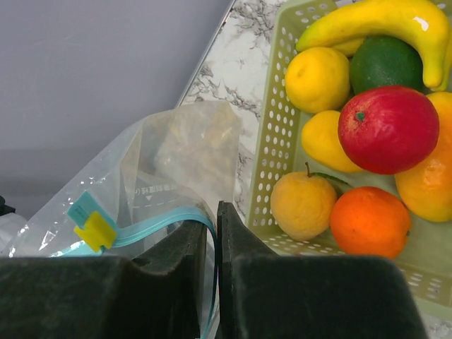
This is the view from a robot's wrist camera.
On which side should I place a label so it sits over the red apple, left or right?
right
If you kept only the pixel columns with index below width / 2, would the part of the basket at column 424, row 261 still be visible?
no
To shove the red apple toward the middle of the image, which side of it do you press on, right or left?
right
